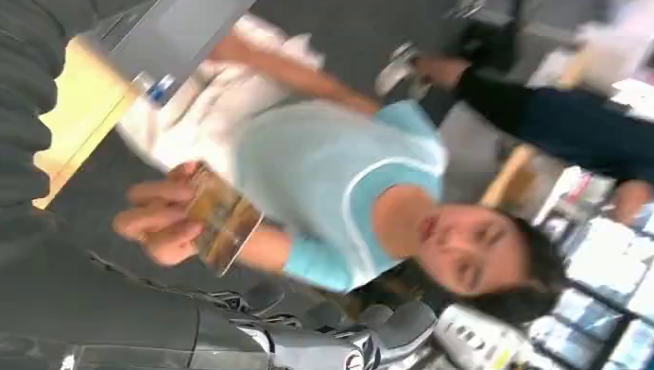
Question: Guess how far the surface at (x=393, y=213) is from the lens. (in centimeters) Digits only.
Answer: 75.6

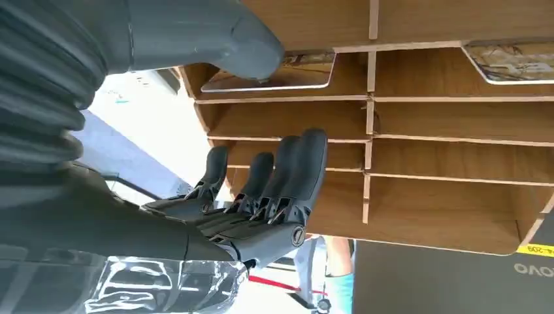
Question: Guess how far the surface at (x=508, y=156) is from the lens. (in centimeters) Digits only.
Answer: 15.9

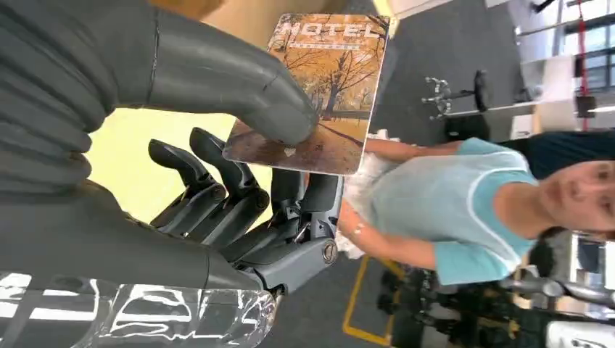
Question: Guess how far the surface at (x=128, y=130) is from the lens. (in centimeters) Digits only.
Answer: 42.3

